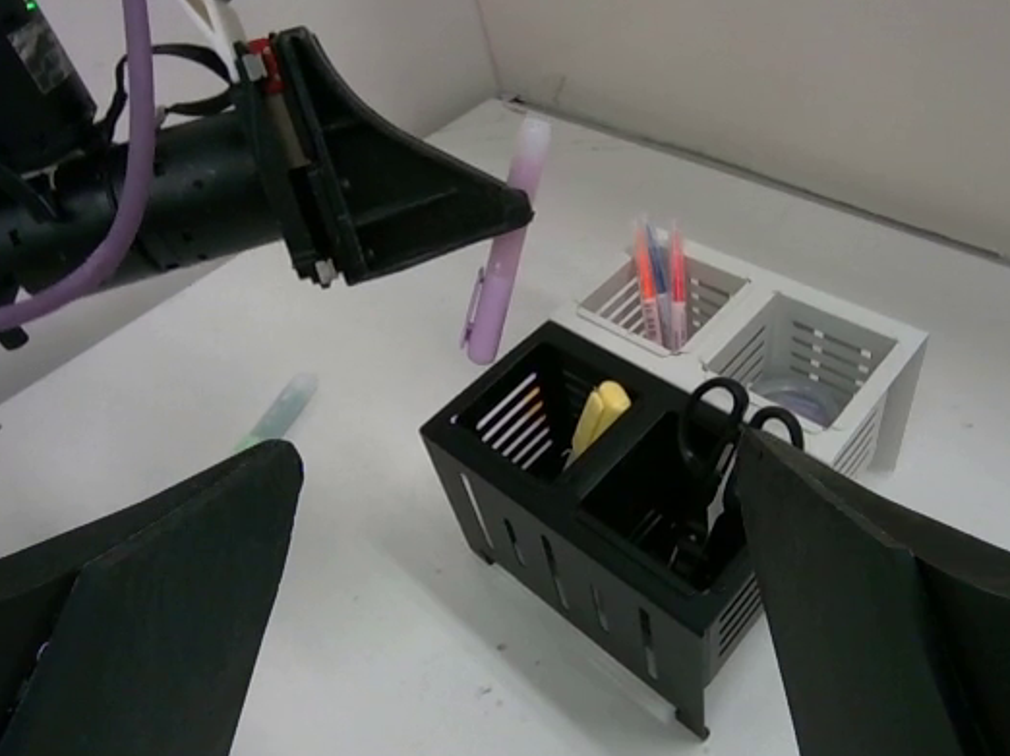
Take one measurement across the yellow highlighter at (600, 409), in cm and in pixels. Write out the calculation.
Actual size ≈ 3.9 cm
Opposite edges: (573, 437), (622, 388)
Size in the image = √((622 − 573)² + (437 − 388)²) = 69 px
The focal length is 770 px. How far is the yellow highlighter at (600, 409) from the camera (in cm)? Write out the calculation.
Distance = focal length × actual size ÷ size in the image = 770 × 3.9 ÷ 69 = 43.5 cm
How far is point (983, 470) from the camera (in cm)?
48.9
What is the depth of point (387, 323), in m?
0.690
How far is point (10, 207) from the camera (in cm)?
28.1
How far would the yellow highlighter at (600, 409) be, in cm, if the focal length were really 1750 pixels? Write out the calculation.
Distance = focal length × actual size ÷ size in the image = 1750 × 3.9 ÷ 69 = 98.9 cm
